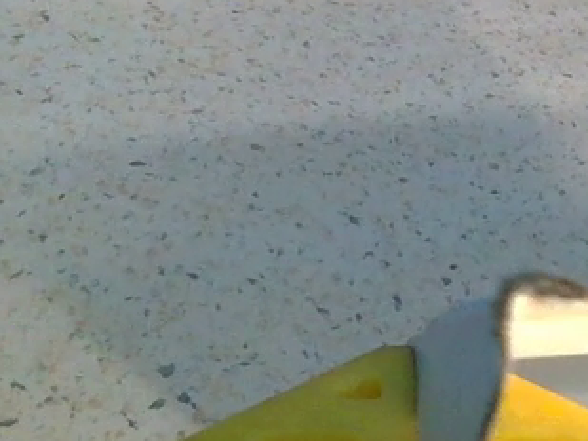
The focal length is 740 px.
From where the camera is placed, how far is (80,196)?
23.3cm

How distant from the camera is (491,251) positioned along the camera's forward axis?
255 millimetres

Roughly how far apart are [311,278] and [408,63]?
4.58 inches

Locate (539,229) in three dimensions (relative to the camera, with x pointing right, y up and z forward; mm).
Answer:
(90, -4, 266)

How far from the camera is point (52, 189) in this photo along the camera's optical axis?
232mm

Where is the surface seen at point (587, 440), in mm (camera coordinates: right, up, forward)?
(27, -21, 69)

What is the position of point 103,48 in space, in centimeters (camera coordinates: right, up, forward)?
(-6.7, 6.1, 27.0)

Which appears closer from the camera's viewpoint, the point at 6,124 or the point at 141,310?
the point at 141,310

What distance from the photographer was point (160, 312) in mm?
217

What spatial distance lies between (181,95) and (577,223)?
0.153 meters

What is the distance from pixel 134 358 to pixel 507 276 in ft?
0.400

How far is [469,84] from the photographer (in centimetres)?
30.5

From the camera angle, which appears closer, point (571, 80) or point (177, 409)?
point (177, 409)

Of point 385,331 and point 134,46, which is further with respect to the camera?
point 134,46

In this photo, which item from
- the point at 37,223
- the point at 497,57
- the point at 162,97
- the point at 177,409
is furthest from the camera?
the point at 497,57

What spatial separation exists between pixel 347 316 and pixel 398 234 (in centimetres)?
3.7

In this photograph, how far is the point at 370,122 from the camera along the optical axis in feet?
0.913

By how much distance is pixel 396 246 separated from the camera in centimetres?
24.8

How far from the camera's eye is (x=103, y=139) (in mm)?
247

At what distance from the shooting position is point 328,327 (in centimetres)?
22.5

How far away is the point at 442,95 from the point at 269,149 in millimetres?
82

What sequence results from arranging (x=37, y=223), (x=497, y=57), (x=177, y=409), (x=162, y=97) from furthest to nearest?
1. (x=497, y=57)
2. (x=162, y=97)
3. (x=37, y=223)
4. (x=177, y=409)

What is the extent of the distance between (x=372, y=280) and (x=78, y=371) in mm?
87
